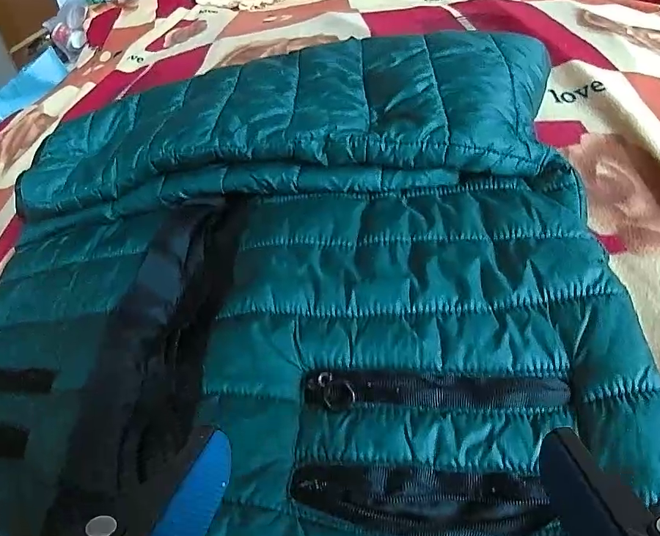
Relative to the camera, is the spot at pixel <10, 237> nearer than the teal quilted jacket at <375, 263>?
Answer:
No.
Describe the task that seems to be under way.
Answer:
The gripper seems to be folding a garment laid out on a bed or similar surface.
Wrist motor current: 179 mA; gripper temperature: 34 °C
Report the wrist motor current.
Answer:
The wrist motor current is 179 mA.
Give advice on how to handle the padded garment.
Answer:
Grip it gently by a thick folded edge and keep the jaws clear of the zips so the thin fabric doesn't snag.
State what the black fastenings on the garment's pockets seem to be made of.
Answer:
They seem to be zips with black fabric tape and metal pulls.
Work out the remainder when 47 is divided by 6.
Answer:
The remainder is 5.
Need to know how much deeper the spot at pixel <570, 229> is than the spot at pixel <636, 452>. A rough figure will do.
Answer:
Approximately 8 cm.
